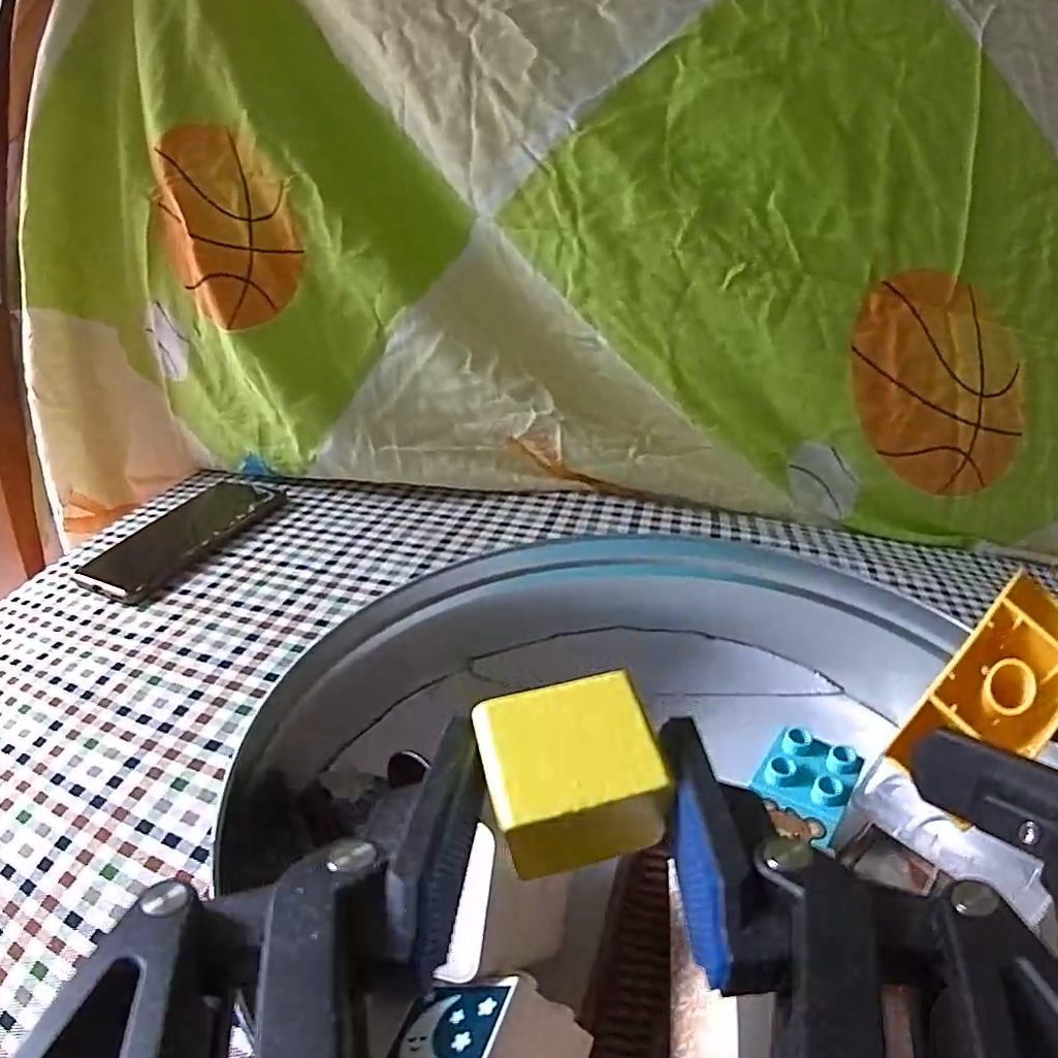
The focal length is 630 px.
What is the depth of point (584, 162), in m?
0.32
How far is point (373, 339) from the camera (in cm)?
40.0
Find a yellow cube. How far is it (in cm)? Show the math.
Pixel: (571, 768)
Edge pixels: (488, 795), (660, 753)
Size in the image = √((660 − 488)² + (795 − 753)²) = 177 px
Real size ≈ 2.9 cm
Distance from the camera = focal length × real size ÷ size in the image = 630 × 2.9 ÷ 177 = 10.3 cm
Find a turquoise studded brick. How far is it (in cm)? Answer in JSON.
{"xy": [809, 780], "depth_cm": 17.5}
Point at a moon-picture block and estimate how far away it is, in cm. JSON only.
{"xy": [447, 1048], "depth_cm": 9.6}
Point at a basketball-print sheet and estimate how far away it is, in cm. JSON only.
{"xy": [692, 182], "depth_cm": 32.3}
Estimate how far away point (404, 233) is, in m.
0.37
